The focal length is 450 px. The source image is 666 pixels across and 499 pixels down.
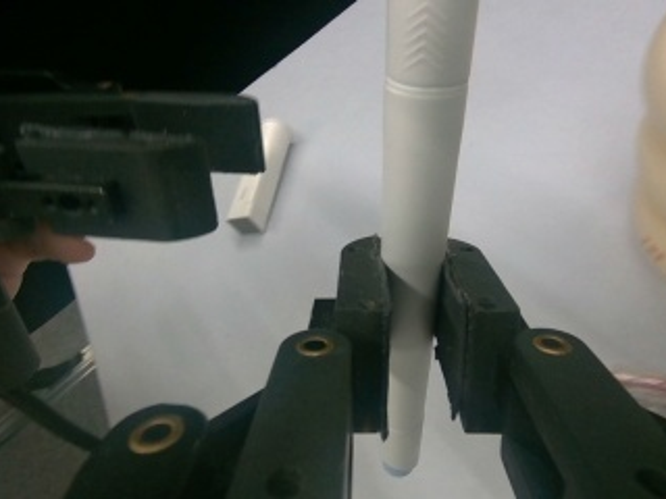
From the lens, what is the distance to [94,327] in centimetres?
32.2

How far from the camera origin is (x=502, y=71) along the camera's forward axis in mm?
289

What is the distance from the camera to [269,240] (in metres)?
0.29

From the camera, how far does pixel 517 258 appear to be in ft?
0.68

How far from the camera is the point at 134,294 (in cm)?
32.5

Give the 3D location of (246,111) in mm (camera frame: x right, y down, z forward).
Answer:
(-26, -42, 138)

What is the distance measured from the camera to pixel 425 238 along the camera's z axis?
74mm

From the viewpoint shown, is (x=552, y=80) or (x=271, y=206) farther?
(x=271, y=206)

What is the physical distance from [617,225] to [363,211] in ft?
0.44

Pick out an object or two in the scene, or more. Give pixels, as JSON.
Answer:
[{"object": "small white cap", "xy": [261, 175]}]

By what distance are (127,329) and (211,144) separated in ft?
0.67

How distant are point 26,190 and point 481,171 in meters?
0.21

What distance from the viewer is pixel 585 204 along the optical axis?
20.8 cm

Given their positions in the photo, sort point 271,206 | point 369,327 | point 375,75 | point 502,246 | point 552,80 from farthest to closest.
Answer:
point 375,75
point 271,206
point 552,80
point 502,246
point 369,327

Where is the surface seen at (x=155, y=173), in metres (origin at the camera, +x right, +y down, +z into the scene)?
(-0.037, -0.016, 0.097)

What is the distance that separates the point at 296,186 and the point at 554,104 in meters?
0.17

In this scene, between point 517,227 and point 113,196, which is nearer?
point 113,196

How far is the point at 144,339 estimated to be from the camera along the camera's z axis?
0.29 m
